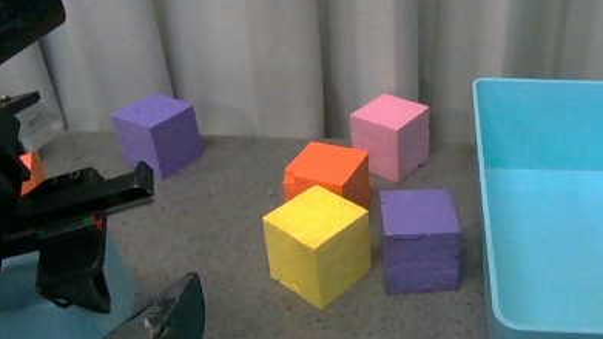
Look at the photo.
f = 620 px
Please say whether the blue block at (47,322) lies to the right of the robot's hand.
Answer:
No.
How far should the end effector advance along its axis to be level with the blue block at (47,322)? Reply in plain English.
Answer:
In the pointing direction, the distance still to close between the jaws and the blue block at (47,322) is 142 mm.
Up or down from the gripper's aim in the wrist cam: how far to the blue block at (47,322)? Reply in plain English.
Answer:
The up/down move of the end effector in its own frame that lines it up with the blue block at (47,322) is 154 mm down.
